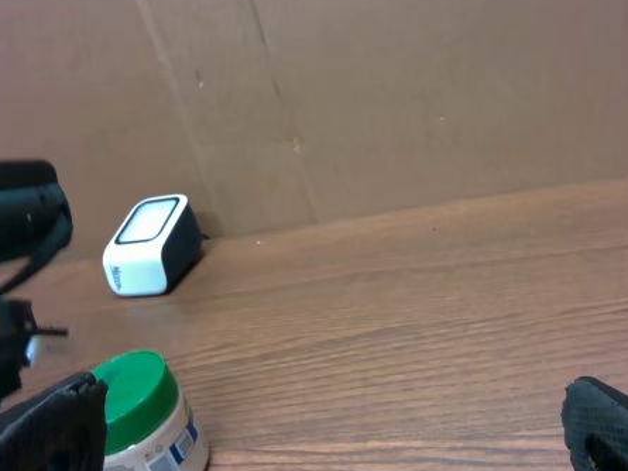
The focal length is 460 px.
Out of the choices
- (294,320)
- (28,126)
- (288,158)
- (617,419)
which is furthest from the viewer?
(28,126)

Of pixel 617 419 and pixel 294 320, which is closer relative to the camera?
pixel 617 419

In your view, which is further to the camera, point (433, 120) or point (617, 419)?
point (433, 120)

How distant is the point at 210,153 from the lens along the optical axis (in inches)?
25.68

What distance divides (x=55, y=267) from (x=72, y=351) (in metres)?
0.318

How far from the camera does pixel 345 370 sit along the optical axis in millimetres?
375

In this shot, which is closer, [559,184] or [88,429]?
[88,429]

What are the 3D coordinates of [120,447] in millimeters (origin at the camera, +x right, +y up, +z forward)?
(-111, -123, 273)

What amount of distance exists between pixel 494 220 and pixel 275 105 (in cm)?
31.4

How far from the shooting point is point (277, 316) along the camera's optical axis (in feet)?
1.553

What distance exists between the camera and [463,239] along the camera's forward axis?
514mm

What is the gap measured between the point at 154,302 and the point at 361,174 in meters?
0.311

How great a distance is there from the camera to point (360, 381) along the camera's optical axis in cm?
35.9

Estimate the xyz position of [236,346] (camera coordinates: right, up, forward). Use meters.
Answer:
(-0.073, -0.106, 0.446)

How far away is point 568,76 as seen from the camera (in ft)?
1.688

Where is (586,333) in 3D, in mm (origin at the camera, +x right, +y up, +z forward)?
(209, -76, 337)

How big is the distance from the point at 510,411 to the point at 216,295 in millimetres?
354

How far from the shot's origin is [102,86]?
640 millimetres

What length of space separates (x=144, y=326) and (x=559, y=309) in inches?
16.83

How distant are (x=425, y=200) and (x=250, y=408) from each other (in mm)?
373

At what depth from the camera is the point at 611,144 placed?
1.766 feet

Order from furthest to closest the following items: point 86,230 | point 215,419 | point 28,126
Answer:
point 86,230 > point 28,126 > point 215,419

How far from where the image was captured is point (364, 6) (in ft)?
1.724
